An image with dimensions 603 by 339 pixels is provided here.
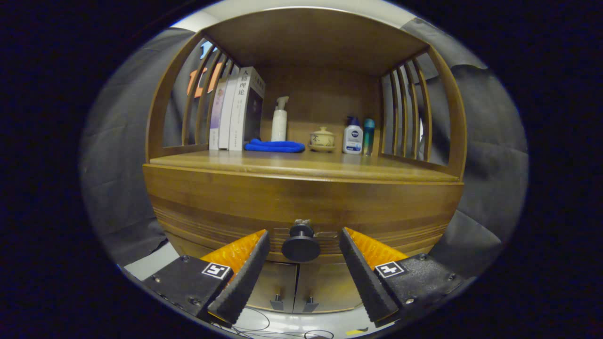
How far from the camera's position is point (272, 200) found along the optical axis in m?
0.142

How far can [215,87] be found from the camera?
314 mm

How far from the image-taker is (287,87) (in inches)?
19.14

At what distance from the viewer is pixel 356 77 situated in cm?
44.6

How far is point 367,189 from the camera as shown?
0.458 feet

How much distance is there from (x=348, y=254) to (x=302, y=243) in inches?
1.61

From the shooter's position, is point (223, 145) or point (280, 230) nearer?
point (280, 230)

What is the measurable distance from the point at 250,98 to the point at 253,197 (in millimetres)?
365

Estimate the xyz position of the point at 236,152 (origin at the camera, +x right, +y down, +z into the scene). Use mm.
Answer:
(-146, -46, 294)

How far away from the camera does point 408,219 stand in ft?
0.492

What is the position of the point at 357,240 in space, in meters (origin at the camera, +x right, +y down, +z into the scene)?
(0.045, 0.069, 0.113)

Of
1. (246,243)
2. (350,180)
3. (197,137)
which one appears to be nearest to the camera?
(246,243)

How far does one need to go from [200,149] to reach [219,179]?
274 millimetres

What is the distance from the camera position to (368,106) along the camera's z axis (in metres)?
0.504

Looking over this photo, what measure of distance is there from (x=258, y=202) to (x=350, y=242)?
3.79 inches

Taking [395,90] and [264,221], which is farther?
[395,90]

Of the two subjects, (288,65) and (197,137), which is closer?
(197,137)

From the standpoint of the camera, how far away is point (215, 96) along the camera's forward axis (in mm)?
321

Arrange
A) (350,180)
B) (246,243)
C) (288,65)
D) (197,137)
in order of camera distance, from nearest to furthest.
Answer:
(246,243), (350,180), (197,137), (288,65)

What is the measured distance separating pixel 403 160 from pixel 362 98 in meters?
0.331

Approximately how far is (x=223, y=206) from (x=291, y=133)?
17.09 inches

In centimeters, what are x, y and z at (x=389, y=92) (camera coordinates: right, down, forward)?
(31.6, -34.2, 42.8)

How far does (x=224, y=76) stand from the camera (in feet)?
1.036
